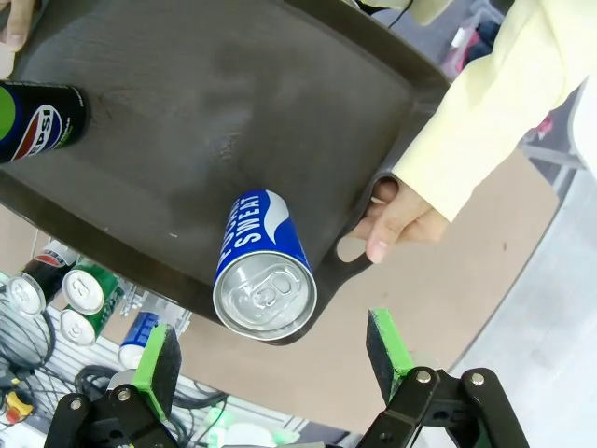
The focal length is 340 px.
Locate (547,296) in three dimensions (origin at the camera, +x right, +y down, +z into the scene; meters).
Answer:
(1.232, 0.326, 1.358)

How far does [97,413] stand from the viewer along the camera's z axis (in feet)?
0.265

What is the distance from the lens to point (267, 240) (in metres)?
0.194

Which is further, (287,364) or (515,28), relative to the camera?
(287,364)

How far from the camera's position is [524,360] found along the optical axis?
1286mm

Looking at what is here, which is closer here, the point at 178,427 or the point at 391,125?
the point at 391,125

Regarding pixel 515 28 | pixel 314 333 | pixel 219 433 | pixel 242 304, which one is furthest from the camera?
pixel 219 433

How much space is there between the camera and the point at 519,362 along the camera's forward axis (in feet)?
4.289

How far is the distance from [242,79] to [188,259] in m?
0.169

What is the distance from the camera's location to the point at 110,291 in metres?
0.328

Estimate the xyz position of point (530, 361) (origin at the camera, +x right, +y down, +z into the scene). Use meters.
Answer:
(1.083, 0.614, 1.255)

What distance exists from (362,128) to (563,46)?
0.203 metres

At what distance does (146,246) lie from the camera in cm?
29.7

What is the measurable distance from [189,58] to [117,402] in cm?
25.6

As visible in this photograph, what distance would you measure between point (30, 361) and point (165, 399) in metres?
0.867

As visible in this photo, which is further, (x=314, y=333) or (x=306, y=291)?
(x=314, y=333)

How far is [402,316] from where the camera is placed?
0.525 meters

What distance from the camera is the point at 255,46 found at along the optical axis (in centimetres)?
25.3

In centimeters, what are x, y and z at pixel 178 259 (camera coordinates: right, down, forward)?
(-11.4, 2.7, 30.7)

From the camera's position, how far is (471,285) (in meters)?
0.526

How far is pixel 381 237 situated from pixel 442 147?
8.9cm

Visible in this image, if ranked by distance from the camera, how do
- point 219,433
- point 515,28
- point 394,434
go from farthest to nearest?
point 219,433 → point 515,28 → point 394,434

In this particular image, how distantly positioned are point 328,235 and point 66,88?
27.4cm
